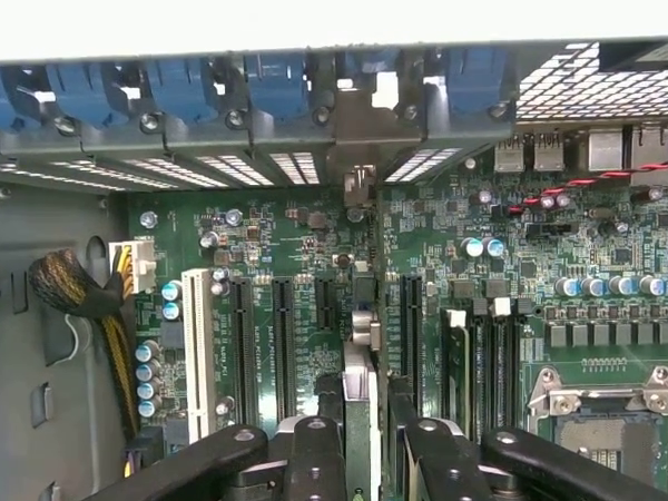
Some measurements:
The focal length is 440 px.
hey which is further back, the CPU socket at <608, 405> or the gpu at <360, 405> The CPU socket.
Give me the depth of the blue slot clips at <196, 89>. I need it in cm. ~8.8 centimeters.
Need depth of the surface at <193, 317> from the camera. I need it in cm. ~20.1 centimeters.
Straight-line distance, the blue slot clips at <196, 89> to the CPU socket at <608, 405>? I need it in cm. ~23.0 centimeters.
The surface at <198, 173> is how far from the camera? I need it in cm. ~15.1 centimeters.
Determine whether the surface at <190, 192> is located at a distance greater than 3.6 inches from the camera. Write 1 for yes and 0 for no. 1
